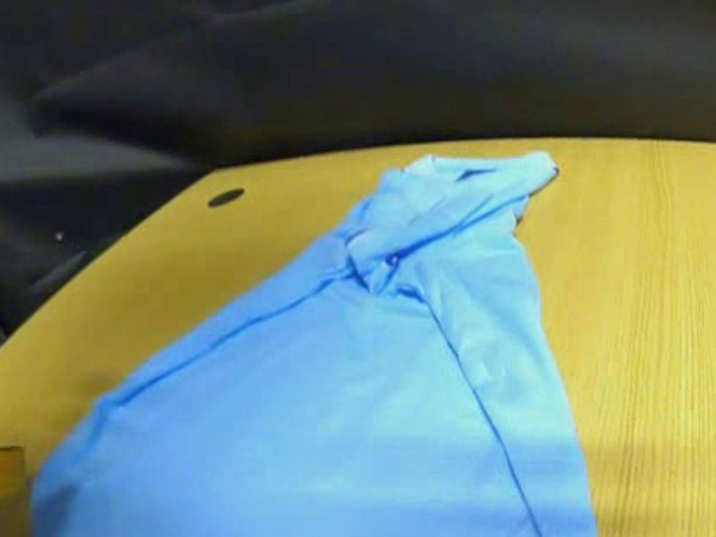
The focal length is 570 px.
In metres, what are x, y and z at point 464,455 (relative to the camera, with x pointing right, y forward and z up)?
(0.050, 0.256, -0.104)

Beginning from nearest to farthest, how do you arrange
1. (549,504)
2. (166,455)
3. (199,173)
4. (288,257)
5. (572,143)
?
(549,504) < (166,455) < (288,257) < (572,143) < (199,173)

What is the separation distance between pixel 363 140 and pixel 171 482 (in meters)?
0.58

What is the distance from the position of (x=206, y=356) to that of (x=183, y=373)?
2.3 centimetres

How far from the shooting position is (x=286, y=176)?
2.548 ft

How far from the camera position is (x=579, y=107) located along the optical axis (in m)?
0.60

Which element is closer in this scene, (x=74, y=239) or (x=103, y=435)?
(x=103, y=435)

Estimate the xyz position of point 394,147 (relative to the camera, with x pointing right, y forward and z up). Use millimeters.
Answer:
(43, 756, 189)

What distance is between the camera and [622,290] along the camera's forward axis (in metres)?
0.34

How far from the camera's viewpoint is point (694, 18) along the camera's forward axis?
0.47m

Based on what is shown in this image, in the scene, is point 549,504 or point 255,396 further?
point 255,396

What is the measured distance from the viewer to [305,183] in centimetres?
72.4

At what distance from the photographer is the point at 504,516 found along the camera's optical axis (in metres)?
0.22

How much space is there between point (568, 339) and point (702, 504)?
146 mm

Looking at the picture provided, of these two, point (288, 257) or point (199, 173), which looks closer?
point (288, 257)

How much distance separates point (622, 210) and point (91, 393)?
1.601 ft

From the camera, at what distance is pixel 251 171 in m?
0.86

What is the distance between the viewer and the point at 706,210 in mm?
413

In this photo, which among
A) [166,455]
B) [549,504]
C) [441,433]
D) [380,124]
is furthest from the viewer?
[380,124]

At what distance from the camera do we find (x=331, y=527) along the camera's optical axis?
0.24 meters

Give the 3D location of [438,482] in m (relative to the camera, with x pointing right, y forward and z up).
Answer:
(0.035, 0.247, -0.115)

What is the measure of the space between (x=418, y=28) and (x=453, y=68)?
0.07 meters

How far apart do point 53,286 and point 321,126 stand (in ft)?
1.82
